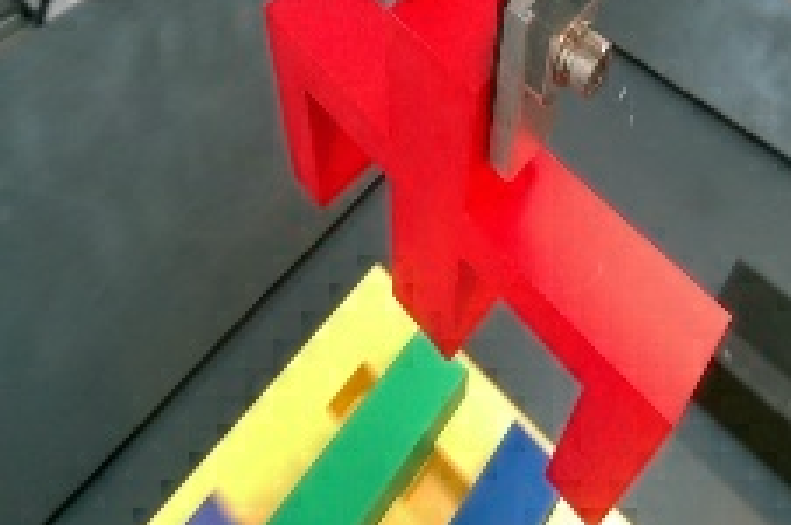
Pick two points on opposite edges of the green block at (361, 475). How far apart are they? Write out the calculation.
True size: about 4.4 cm
Endpoints: (327, 451), (395, 500)
Size in pixels = sqrt((395 - 327)^2 + (500 - 451)^2) = 84 px
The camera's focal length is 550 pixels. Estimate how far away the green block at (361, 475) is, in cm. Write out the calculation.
Depth = focal length * true size / size in pixels = 550 * 4.4 / 84 = 28.8 cm
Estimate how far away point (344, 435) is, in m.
0.31
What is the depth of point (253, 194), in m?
0.44
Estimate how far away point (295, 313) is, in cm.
44.4
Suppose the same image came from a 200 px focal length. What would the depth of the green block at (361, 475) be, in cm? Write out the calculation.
Depth = focal length * true size / size in pixels = 200 * 4.4 / 84 = 10.5 cm
